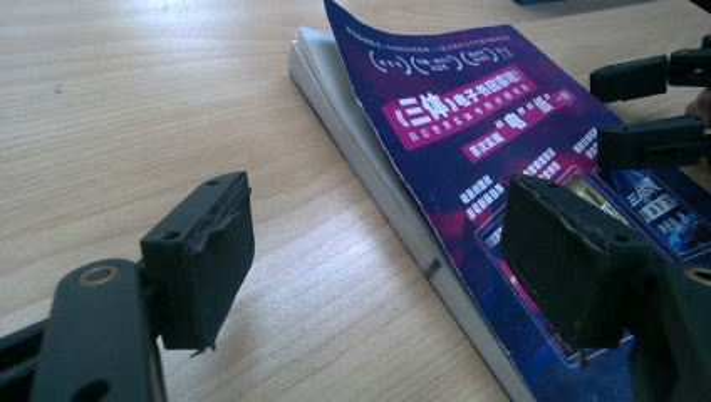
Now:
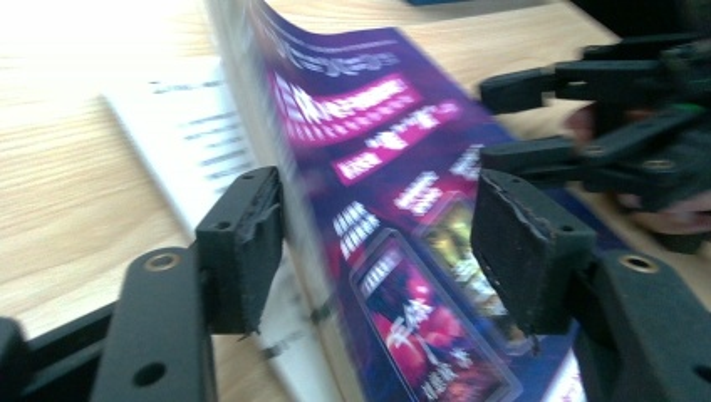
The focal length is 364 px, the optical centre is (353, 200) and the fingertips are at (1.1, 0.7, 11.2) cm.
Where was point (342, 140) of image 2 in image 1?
[469, 124]
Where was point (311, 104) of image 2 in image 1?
[439, 102]
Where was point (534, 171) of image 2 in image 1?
[660, 148]
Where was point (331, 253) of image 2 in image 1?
[455, 217]
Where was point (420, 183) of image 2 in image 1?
[542, 157]
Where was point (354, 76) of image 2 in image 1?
[478, 67]
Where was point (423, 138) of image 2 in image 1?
[541, 120]
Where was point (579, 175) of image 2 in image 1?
[707, 152]
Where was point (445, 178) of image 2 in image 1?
[562, 154]
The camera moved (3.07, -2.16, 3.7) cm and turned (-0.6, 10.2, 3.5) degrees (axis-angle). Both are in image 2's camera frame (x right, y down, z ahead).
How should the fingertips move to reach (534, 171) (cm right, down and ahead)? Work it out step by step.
Match in image 1: (660, 148)
Lens distortion: small
With the camera's turn undone = (660, 148) rotated by (0.6, -10.2, -3.5) degrees = (560, 136)
Disparity in y = 136 - 171 = -35 px
Pixels from centre = 136 - 200 = -64 px
Depth = (focal length × move down - pixels from centre × move ahead) / disparity = (364 × (-2.16) - (-64) × 3.7) / (-35) = (-786.24 - (-236.8)) / (-35) = -549.44 / (-35) = 15.7 cm
Right of the camera = (x - centre x) × depth / focal length = (534 - 353) × 15.7 / 364 = 7.8 cm
Down from the camera = (y - centre y) × depth / focal length = (171 - 200) × 15.7 / 364 = -1.3 cm
From the fingertips = (right, down, depth) - fingertips = (7.8, -1.3, 15.7) - (1.1, 0.7, 11.2) = (6.7, -2.0, 4.5) cm
Between the fingers? no
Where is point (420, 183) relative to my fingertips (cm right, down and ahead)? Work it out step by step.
Match in image 1: (542, 157)
Lens distortion: small
With the camera's turn undone = (542, 157) rotated by (0.6, -10.2, -3.5) degrees = (463, 147)
Disparity in x = 463 - 420 = 43 px
Pixels from centre = 463 - 353 = 110 px
Depth = (focal length × move right - pixels from centre × move ahead) / disparity = (364 × 3.07 - 110 × 3.7) / 43 = (1117.48 - 407) / 43 = 710.48 / 43 = 16.5 cm
Right of the camera = (x - centre x) × depth / focal length = (420 - 353) × 16.5 / 364 = 3.0 cm
Down from the camera = (y - centre y) × depth / focal length = (183 - 200) × 16.5 / 364 = -0.8 cm
From the fingertips = (right, down, depth) - fingertips = (3.0, -0.8, 16.5) - (1.1, 0.7, 11.2) = (1.9, -1.5, 5.3) cm
Between the fingers? no
